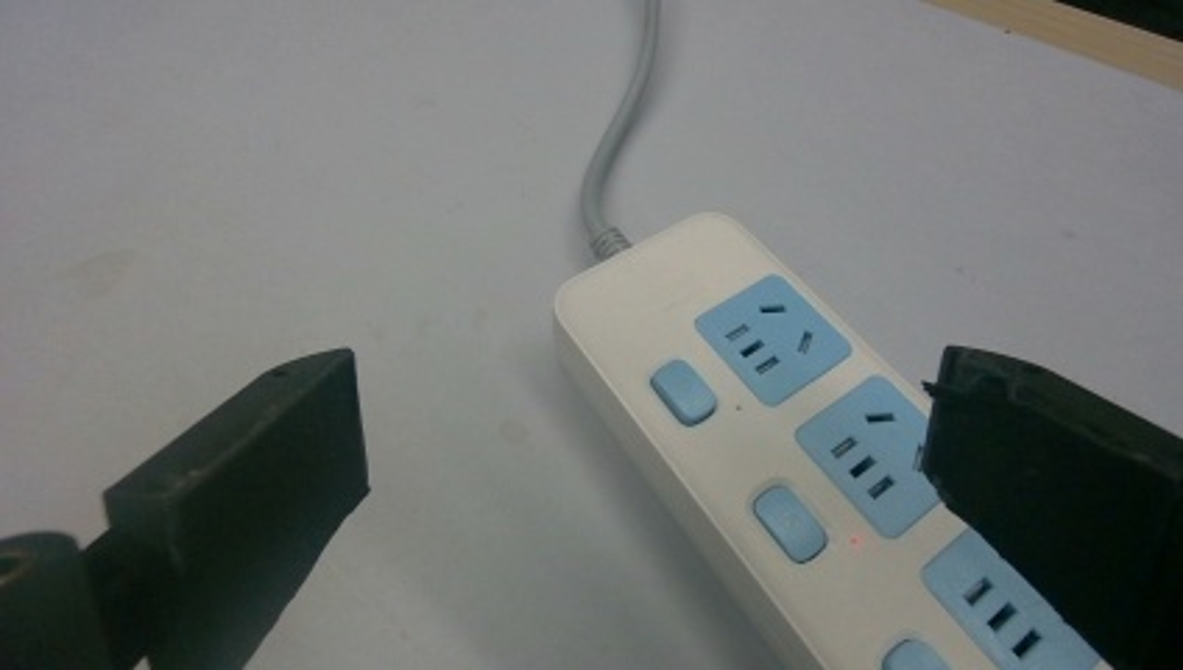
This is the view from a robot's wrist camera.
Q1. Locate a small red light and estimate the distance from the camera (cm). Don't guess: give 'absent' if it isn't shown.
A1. (855,534), 14.5 centimeters

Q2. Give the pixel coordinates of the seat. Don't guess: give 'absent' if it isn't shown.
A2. absent

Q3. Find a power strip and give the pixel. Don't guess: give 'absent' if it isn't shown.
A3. (726,431)

